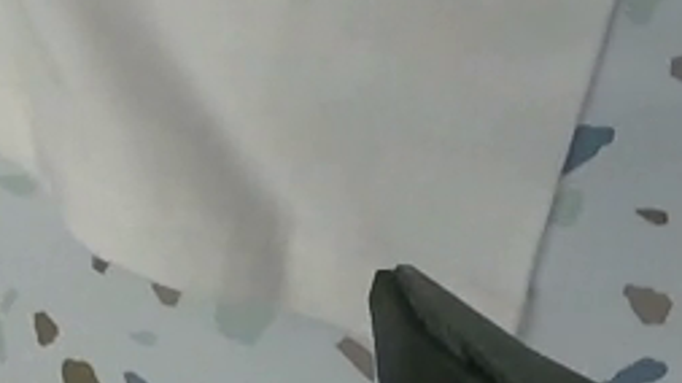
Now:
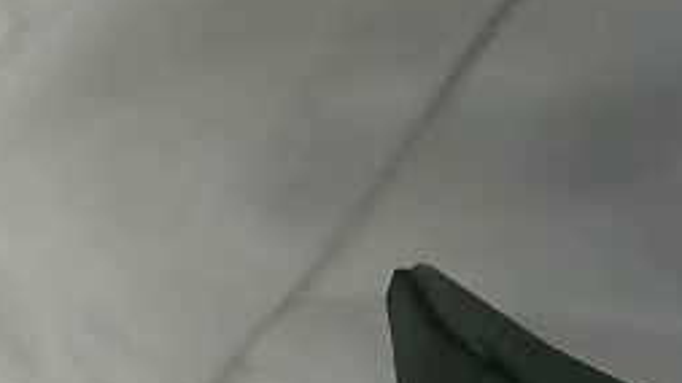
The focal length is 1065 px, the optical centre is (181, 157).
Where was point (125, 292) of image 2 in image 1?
out of view
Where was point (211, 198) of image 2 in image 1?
out of view
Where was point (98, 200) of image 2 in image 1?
out of view
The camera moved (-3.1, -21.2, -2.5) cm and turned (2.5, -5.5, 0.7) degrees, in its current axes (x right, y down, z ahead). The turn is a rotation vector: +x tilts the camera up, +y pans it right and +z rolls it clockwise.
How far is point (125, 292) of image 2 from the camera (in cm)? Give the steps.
Same point in image 1: out of view, so can't triangulate
Depth ≈ 23.1 cm
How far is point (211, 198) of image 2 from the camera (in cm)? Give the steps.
Same point in image 1: out of view, so can't triangulate
Depth ≈ 21.0 cm
